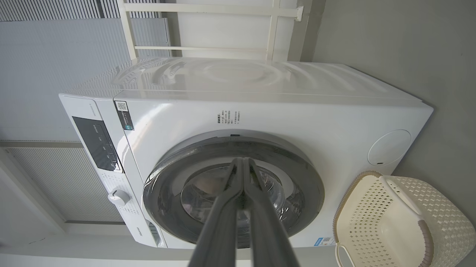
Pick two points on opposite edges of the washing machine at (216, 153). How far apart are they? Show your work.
Physical span ≈ 75.9 cm
Edges: (87, 153), (405, 153)
Apparent span = 405 - 87 = 318 px
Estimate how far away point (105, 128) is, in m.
0.37
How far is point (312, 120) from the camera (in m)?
0.39
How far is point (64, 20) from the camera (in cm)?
88.9
